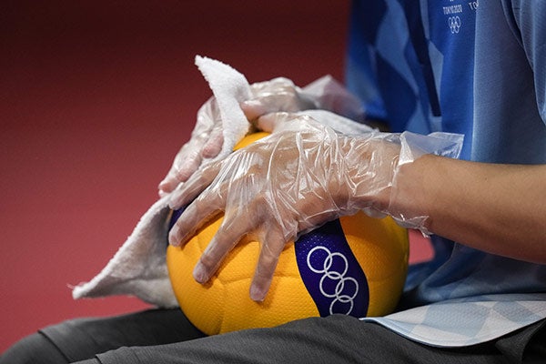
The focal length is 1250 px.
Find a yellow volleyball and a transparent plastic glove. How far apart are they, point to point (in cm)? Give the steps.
Yellow volleyball: at (299, 275), depth ≈ 105.8 cm
Transparent plastic glove: at (286, 191), depth ≈ 106.8 cm
Difference across the image ≈ 7.2 cm
Depth difference = 106.8 − 105.8 = 1.0 cm
Total distance = √(difference across the image² + depth difference²) = √(7.2² + 1.0²) = 7.3 cm
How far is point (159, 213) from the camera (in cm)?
118.3
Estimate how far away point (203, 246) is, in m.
1.09
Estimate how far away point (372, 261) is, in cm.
108.1
